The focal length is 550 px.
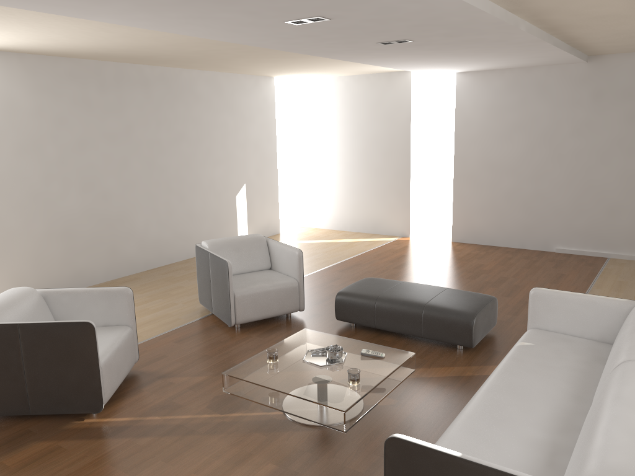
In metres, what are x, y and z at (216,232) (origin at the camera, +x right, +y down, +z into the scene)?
(-1.50, -0.08, 8.18)

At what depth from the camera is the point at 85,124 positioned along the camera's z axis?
6264mm

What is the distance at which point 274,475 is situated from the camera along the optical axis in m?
2.89

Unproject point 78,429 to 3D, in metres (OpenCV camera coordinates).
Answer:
(-1.47, 1.18, 3.38)

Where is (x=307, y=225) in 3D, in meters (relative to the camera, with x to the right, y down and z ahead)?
(-0.17, -0.23, 9.97)

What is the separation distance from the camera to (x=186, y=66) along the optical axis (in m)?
7.08

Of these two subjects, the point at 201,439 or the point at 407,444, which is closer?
the point at 407,444

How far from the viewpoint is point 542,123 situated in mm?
7449

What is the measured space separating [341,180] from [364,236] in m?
1.08

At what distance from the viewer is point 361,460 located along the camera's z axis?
9.85ft

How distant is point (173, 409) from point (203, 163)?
15.8 feet

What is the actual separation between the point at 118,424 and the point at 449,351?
2.51 metres

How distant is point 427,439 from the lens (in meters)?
3.19

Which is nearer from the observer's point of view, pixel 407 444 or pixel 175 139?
pixel 407 444

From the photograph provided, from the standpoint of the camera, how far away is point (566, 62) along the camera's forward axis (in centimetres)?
700

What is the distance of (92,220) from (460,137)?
5.20m

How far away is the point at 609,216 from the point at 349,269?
138 inches

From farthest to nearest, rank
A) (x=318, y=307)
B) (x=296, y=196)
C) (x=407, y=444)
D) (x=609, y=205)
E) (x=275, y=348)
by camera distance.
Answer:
(x=296, y=196), (x=609, y=205), (x=318, y=307), (x=275, y=348), (x=407, y=444)

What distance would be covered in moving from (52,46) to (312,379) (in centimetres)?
410

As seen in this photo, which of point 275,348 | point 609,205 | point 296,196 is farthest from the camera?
point 296,196

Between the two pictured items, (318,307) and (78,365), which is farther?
(318,307)

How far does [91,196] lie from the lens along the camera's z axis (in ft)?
21.0

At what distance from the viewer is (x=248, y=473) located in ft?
9.54
